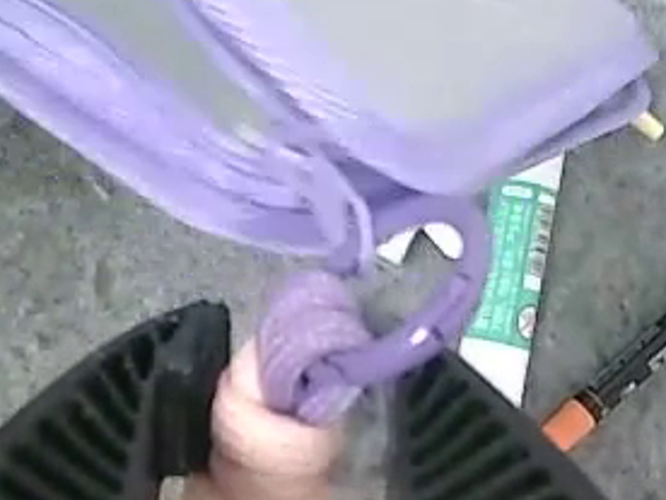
3D dist the point at 54,233 to the point at 520,382: 14 cm
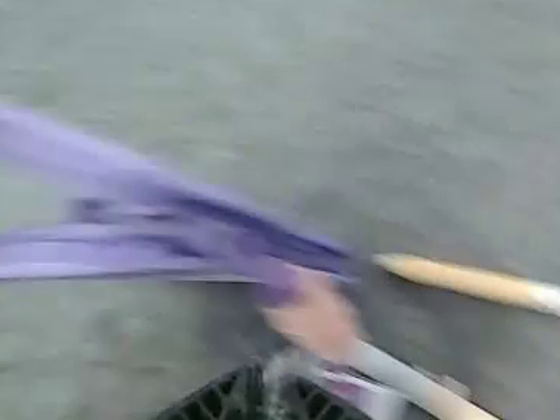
3D dist the point at 228,41 to the point at 59,109: 11 cm
